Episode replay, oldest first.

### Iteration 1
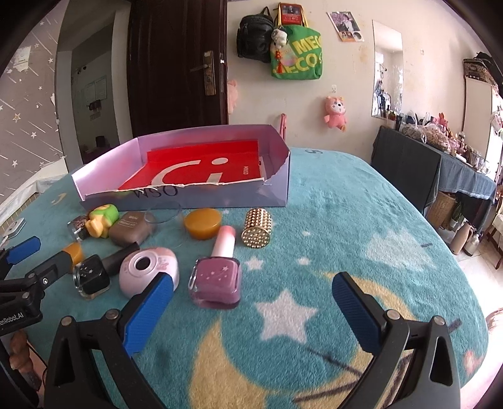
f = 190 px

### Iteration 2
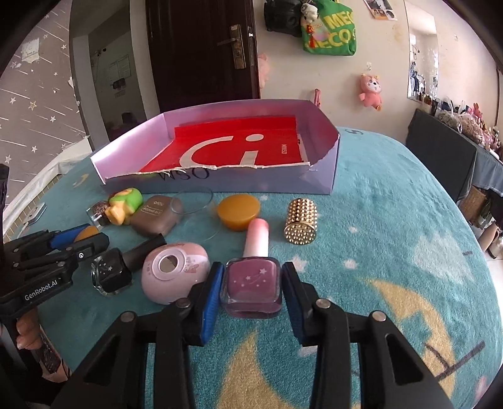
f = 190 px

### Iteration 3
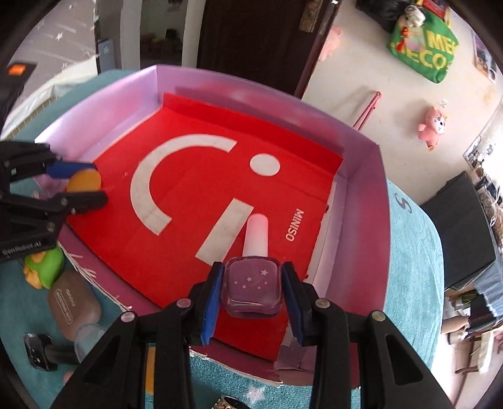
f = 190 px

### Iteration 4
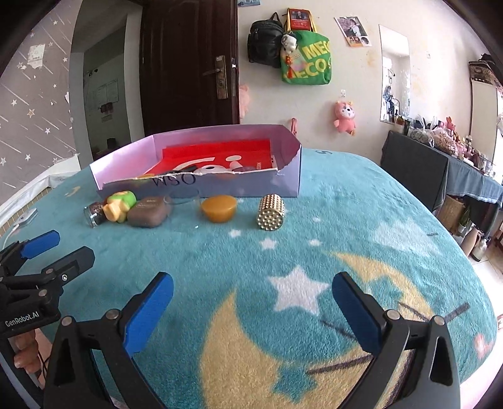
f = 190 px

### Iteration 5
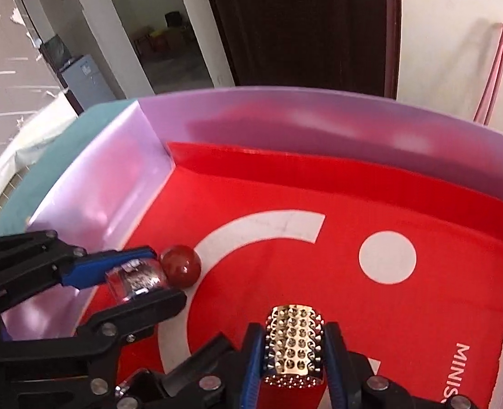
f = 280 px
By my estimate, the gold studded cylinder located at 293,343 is 9.5cm from the camera.
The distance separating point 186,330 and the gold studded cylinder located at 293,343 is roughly 7.3cm.
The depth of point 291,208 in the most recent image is 17.2cm.
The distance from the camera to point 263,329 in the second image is 10.2cm.
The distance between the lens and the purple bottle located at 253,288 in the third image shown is 10.1cm.
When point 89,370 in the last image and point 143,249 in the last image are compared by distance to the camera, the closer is point 89,370 in the last image.
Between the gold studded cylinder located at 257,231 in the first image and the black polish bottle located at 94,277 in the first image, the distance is 14.8cm.
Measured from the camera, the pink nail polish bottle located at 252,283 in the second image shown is 10.1cm away.
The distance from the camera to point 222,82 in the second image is 83.4cm.
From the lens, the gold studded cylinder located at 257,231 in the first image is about 16.2cm away.
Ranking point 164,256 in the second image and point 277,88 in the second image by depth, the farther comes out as point 277,88 in the second image.
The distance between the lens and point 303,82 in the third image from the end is 64.8cm.
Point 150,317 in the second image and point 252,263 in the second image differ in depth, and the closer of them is point 150,317 in the second image.
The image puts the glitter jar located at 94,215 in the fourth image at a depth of 18.6cm.
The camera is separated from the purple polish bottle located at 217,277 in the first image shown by 12.3cm.
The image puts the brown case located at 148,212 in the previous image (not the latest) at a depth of 18.4cm.
